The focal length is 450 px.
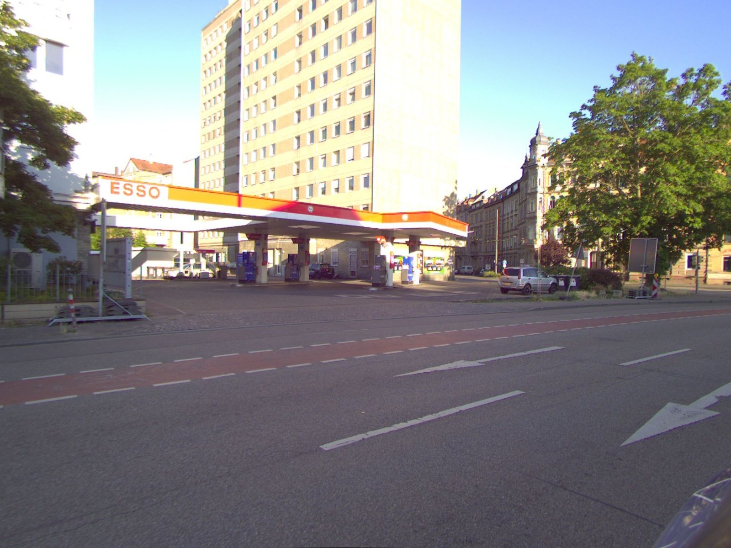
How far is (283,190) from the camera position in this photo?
2031 inches

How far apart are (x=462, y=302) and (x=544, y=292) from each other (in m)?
8.05

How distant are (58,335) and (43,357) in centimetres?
225

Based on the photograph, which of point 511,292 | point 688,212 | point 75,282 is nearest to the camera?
point 75,282

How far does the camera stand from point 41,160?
44.6 ft

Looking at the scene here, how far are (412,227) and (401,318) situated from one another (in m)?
14.5

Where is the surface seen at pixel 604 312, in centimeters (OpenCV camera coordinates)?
(912, 142, 1785)

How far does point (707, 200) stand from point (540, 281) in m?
16.3

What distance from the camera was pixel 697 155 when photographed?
31819mm

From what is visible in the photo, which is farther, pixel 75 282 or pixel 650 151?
pixel 650 151

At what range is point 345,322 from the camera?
1319 centimetres

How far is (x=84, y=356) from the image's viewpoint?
7.62 metres

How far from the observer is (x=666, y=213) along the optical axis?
117 ft

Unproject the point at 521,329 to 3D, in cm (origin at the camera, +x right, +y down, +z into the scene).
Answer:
(402, 139, 1190)

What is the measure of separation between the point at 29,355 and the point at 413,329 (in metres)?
8.19

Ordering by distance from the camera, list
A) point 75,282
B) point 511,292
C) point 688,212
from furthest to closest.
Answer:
point 688,212 > point 511,292 > point 75,282

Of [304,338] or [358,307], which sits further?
[358,307]

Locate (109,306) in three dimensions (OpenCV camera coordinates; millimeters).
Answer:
(-6754, 822, 11656)

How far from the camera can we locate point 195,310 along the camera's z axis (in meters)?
14.3

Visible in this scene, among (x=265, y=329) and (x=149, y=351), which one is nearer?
(x=149, y=351)

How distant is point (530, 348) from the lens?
9004mm

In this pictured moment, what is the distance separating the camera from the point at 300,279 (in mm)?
32699

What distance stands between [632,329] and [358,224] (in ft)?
54.9
